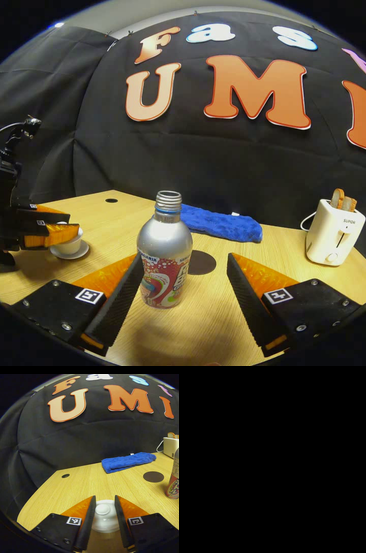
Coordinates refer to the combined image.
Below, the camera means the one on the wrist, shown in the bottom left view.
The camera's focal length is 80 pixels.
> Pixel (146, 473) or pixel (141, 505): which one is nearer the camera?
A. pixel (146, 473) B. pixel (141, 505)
B. pixel (141, 505)
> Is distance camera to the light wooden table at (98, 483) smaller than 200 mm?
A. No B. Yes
A. No
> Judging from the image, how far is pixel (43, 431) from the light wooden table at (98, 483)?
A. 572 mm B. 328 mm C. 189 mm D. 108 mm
A. 572 mm
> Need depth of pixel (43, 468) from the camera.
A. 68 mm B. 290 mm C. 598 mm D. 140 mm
C. 598 mm
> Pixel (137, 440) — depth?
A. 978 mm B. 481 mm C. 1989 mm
B. 481 mm
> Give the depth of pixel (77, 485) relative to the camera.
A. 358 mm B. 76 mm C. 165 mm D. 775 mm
A. 358 mm
